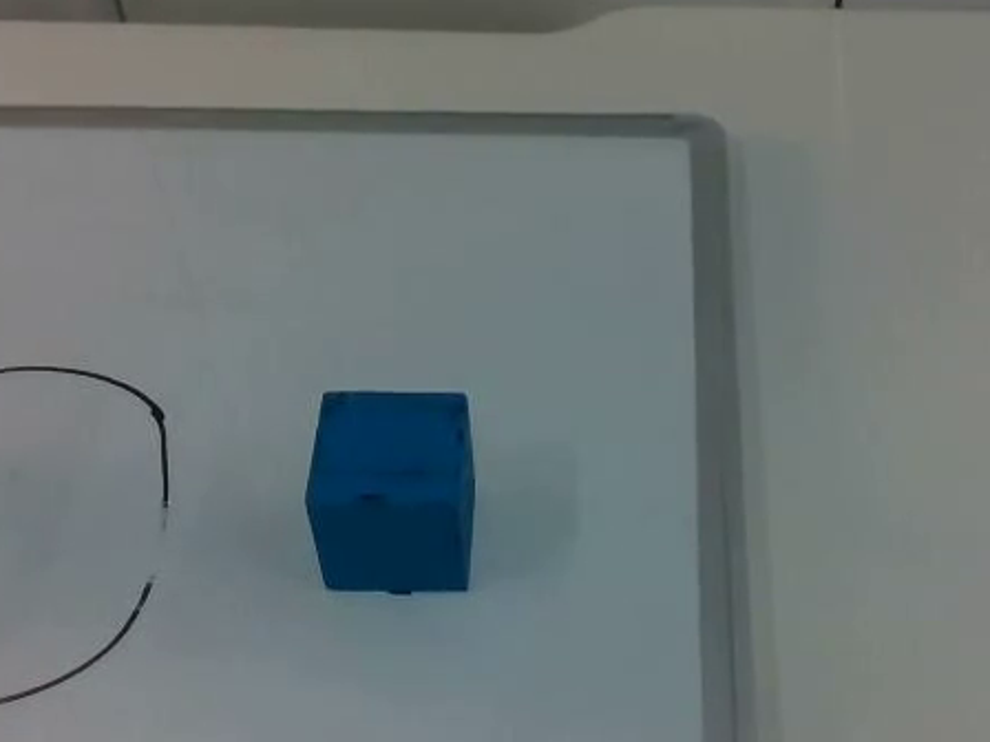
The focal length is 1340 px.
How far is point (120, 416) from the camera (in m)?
0.525
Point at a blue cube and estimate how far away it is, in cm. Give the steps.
Position in the image: (390, 500)
Edges: (387, 590), (393, 394)
Size in pixels = √((393 − 387)² + (590 − 394)²) = 196 px
Real size ≈ 6.7 cm
Distance from the camera = focal length × real size ÷ size in pixels = 1340 × 6.7 ÷ 196 = 45.8 cm
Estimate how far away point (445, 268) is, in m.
0.574
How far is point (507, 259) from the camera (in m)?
0.577
